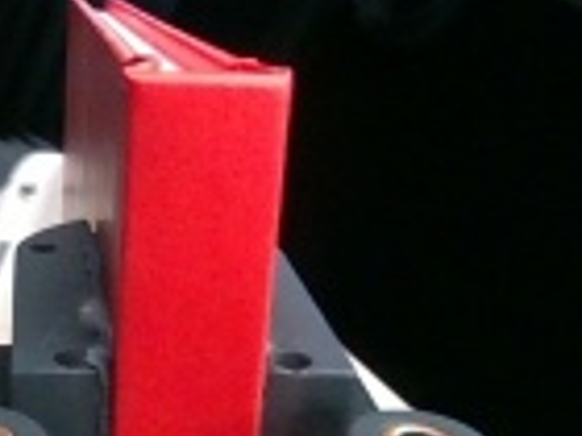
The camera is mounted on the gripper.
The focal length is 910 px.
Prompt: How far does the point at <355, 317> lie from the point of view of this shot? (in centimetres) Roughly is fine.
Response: Roughly 182 cm

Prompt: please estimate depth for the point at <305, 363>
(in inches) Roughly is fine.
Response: Roughly 3 in

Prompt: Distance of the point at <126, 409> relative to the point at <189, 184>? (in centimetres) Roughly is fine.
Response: Roughly 2 cm

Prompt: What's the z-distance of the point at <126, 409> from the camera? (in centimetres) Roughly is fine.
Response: Roughly 7 cm

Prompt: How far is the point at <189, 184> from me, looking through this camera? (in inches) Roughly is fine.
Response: Roughly 3 in

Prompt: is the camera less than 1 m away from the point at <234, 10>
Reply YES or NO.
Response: NO

